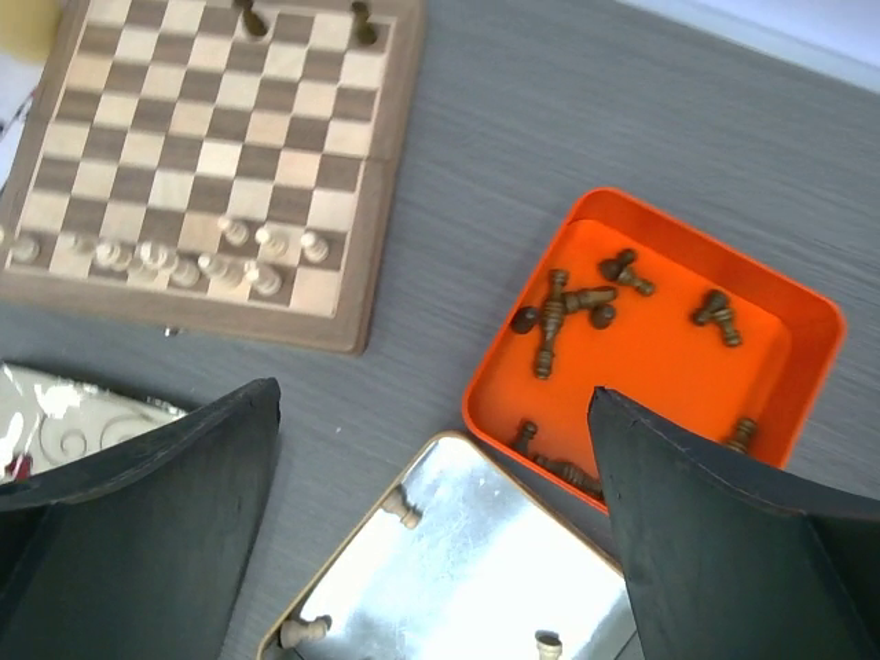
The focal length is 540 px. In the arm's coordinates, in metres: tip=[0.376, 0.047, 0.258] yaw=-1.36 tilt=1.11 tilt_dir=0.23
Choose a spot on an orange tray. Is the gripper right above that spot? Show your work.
Orange tray: at (670, 363)
Where the gripper would land: (448, 430)
Error right in the picture ≈ 0.157 m
Error up in the picture ≈ 0.049 m
Picture right, in the arm's axes = (cos(yaw), sin(yaw)) = (cos(-1.36), sin(-1.36)) = (0.209, -0.978)
Picture up, in the arm's axes = (-sin(yaw), cos(yaw)) = (0.978, 0.209)
Move = error right · picture right + error up · picture up = 0.157 · (0.209, -0.978) + 0.049 · (0.978, 0.209) = (0.081, -0.143) m
Target = tip + move = (0.376, 0.047) + (0.081, -0.143) = (0.457, -0.096) m
Distance to move = √(0.081² + (-0.143)²) = 0.164 m
Lined up (within 0.02 m)? 0.164 ≥ 0.02, so no
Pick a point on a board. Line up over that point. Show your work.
Board: at (175, 123)
Where the gripper would land: (448, 430)
Error right in the picture ≈ -0.211 m
Error up in the picture ≈ 0.229 m
Picture right, in the arm's axes = (cos(yaw), sin(yaw)) = (cos(-1.36), sin(-1.36)) = (0.209, -0.978)
Picture up, in the arm's axes = (-sin(yaw), cos(yaw)) = (0.978, 0.209)
Move = error right · picture right + error up · picture up = -0.211 · (0.209, -0.978) + 0.229 · (0.978, 0.209) = (0.180, 0.254) m
Target = tip + move = (0.376, 0.047) + (0.180, 0.254) = (0.556, 0.301) m
Distance to move = √(0.180² + 0.254²) = 0.311 m
Lined up already (within 0.02 m)? 0.311 ≥ 0.02, so no
